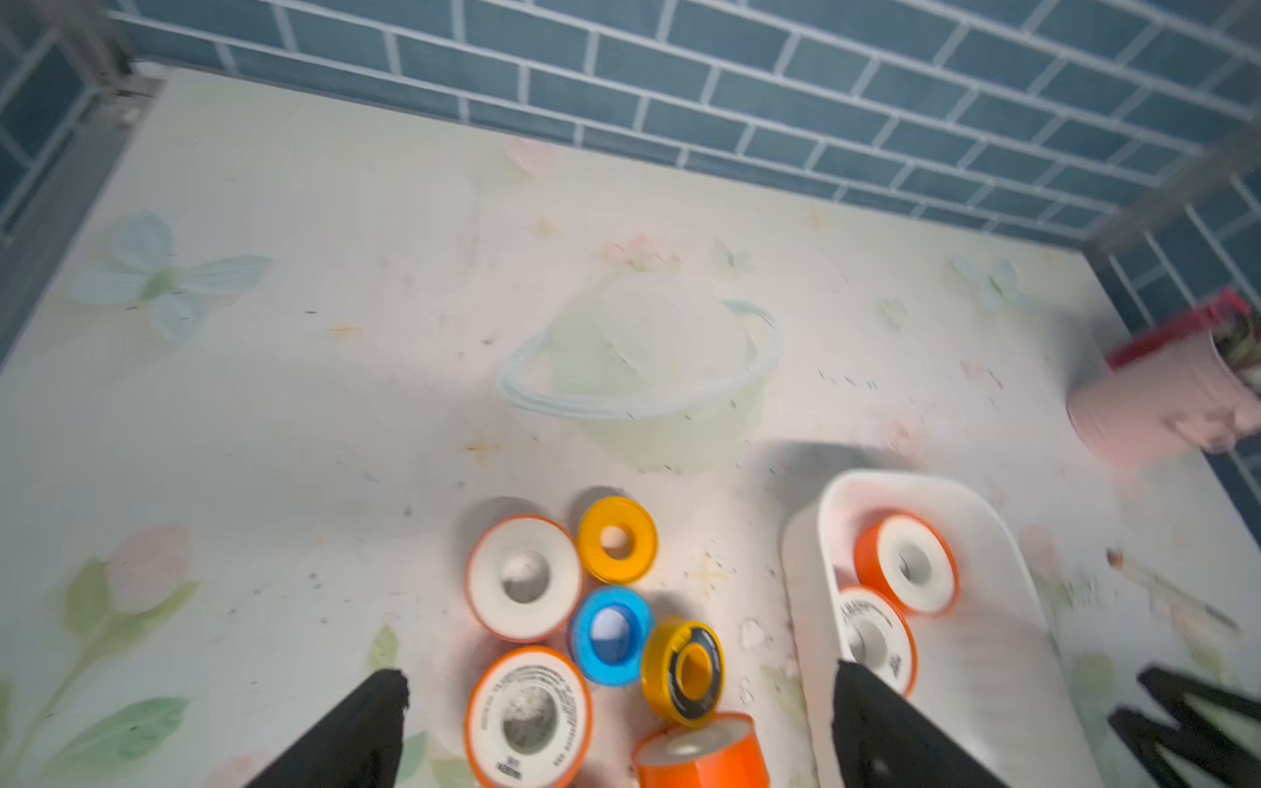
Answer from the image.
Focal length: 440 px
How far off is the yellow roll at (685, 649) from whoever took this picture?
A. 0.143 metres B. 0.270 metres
B.
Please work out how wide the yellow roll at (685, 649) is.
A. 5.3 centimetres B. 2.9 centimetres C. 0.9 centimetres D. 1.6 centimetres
A.
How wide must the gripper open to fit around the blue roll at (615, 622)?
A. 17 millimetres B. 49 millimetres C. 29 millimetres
B.
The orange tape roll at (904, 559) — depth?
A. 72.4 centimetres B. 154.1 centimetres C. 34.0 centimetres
C.
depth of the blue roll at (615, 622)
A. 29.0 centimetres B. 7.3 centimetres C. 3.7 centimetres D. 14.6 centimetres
A.
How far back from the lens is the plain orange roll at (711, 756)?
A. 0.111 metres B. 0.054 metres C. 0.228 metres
C.
